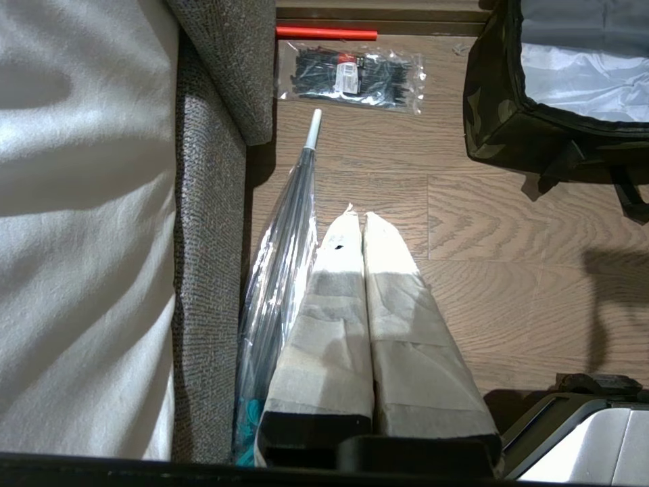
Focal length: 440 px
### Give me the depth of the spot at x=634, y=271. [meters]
0.647 meters.

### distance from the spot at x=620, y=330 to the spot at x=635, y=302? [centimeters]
4.7 centimeters.

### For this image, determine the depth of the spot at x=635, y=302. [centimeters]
63.9 centimeters.

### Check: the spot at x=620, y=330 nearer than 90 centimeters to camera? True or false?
True.

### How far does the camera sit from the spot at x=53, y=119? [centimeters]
18.2 centimeters.

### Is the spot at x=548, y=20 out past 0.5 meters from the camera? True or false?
True.

